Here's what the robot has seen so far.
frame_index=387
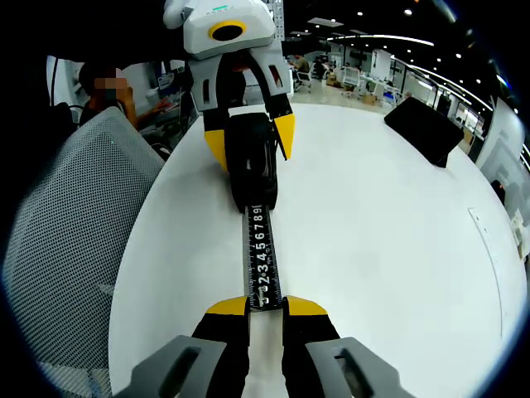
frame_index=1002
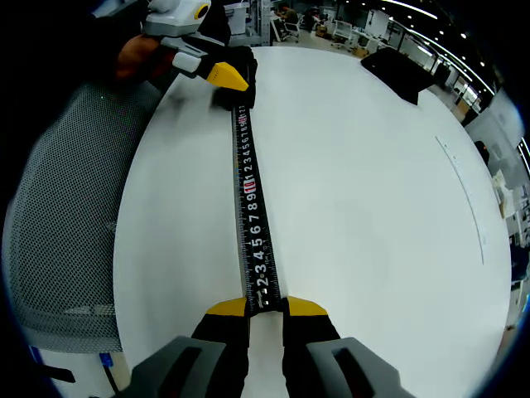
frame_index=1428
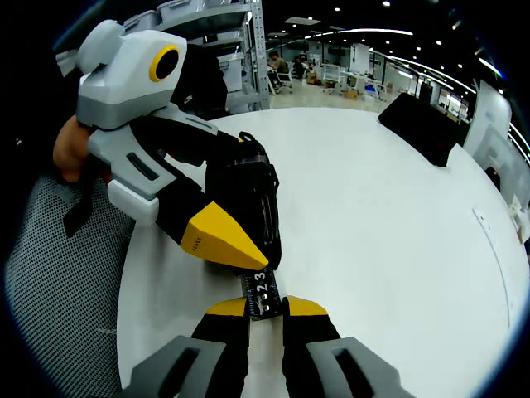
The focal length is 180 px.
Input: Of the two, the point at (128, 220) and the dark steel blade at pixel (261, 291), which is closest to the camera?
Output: Pretty sure it's the dark steel blade at pixel (261, 291).
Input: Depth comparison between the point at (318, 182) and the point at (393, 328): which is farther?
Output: The point at (318, 182), it's more distant.
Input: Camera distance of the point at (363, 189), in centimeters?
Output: About 20 centimeters.
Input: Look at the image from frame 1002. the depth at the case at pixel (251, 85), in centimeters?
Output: 19 centimeters from the camera.
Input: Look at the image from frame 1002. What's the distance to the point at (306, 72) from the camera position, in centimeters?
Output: About 27 centimeters from the camera.
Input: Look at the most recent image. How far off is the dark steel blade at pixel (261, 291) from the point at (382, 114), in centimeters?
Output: They're about 53 centimeters apart.
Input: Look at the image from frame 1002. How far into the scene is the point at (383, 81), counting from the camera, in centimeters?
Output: Around 30 centimeters.
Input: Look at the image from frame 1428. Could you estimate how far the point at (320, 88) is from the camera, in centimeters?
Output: 335 centimeters from the camera.
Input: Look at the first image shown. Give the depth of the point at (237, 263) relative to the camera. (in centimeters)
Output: Around 15 centimeters.
